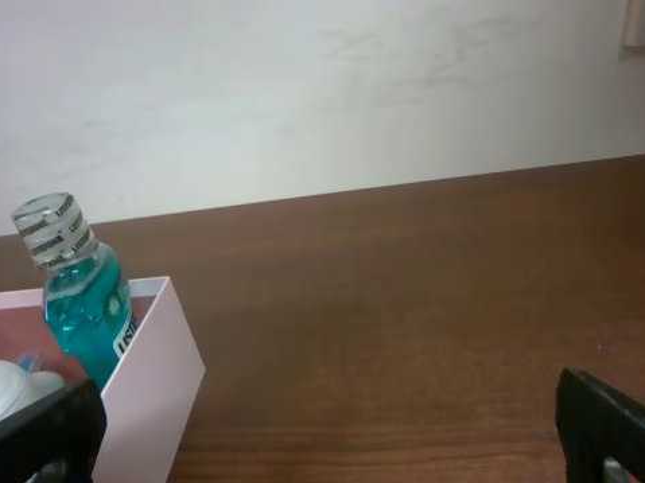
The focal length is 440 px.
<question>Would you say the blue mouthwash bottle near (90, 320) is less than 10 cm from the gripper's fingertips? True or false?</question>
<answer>False</answer>
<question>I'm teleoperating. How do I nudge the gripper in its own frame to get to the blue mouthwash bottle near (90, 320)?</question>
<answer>11.8 cm to the left; 6.3 cm down; 11.9 cm forward</answer>
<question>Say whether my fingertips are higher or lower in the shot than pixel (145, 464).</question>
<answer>Higher</answer>
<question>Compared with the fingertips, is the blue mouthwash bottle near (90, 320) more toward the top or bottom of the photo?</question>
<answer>Top</answer>
